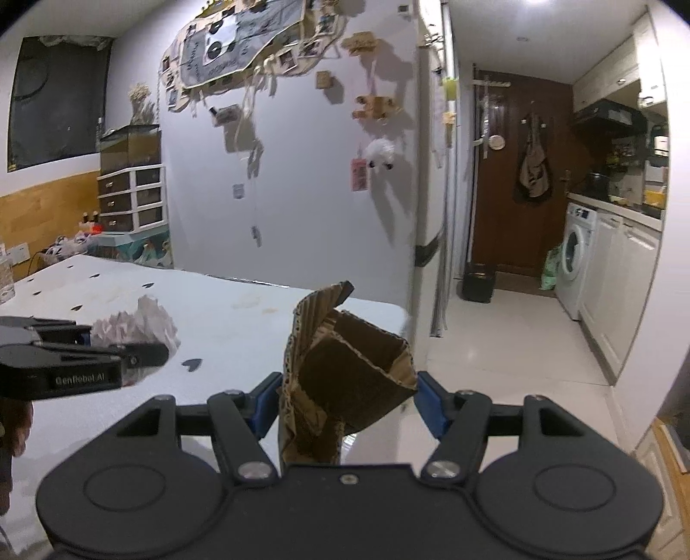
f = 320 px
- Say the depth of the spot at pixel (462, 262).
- The spot at pixel (462, 262) has a depth from the camera of 264.6 centimetres.
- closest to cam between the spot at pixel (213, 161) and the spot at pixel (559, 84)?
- From the camera's viewpoint, the closer of the spot at pixel (213, 161) and the spot at pixel (559, 84) is the spot at pixel (213, 161).
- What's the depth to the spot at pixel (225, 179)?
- The estimated depth of the spot at pixel (225, 179) from the camera is 111.6 centimetres.
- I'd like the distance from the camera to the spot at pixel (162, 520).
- The camera is separated from the spot at pixel (162, 520) by 3.6 centimetres.
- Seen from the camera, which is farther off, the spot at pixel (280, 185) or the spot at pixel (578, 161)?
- Seen from the camera, of the spot at pixel (280, 185) and the spot at pixel (578, 161) the further one is the spot at pixel (578, 161).
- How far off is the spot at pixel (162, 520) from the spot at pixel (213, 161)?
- Going straight from the spot at pixel (213, 161) to the spot at pixel (162, 520) covers 132.4 centimetres.
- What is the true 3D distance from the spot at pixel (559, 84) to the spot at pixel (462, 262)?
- The segment joining the spot at pixel (559, 84) and the spot at pixel (462, 262) has a length of 200.1 centimetres.
